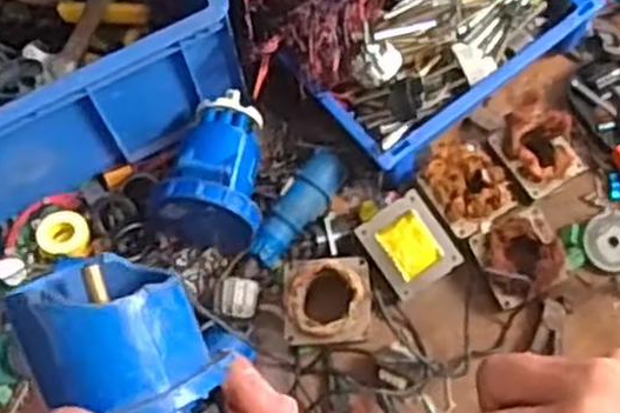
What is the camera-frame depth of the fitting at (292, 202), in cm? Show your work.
Opposite edges: (336, 154), (259, 265)
True span across the view: about 13.7 cm
Span in the image = sqrt((336 - 259)^2 + (265 - 154)^2) = 135 px
Focal length: about 860 px
Distance = focal length * true span / span in the image = 860 * 13.7 / 135 = 87.3 cm
